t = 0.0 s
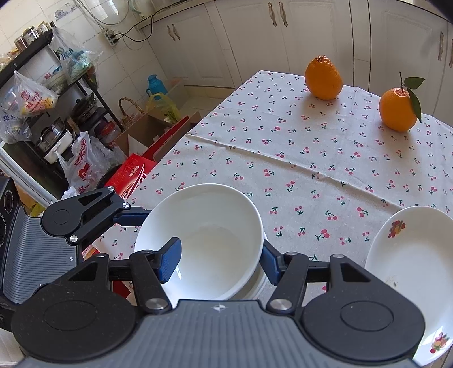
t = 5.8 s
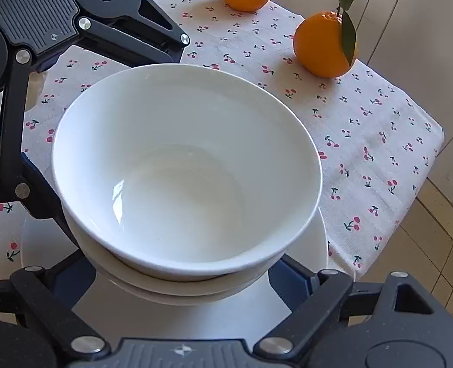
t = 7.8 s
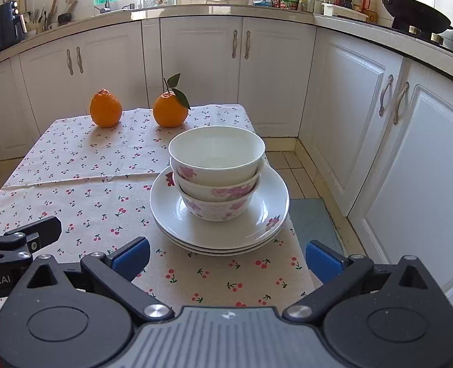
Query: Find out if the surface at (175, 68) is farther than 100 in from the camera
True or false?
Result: False
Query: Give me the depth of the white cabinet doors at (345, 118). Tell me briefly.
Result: Looks like 35.1 in.
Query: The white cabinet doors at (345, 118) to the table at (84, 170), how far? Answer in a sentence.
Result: I get 36.7 in.
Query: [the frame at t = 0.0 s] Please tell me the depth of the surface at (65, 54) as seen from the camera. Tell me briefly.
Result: Somewhere near 29.7 in.
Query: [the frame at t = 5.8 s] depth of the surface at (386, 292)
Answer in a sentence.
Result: The surface at (386, 292) sits about 3.2 in away.
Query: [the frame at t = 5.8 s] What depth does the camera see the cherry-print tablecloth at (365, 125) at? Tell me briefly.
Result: Around 13.3 in.
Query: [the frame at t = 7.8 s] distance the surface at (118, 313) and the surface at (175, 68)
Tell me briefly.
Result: Looks like 47.5 in.
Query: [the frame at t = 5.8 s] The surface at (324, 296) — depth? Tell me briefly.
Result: Estimated at 3.2 in.
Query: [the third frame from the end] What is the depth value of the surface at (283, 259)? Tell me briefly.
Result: Maybe 4.0 in.
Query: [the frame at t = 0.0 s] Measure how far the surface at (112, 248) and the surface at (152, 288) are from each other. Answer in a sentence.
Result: They're about 12.2 in apart.
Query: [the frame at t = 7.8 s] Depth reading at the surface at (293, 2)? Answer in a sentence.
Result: It's about 44.0 in away.
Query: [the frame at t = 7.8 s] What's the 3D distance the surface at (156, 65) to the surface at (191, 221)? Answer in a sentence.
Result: It's about 39.8 in.
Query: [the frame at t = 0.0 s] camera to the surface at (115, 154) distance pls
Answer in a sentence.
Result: The camera is 43.4 in from the surface at (115, 154).
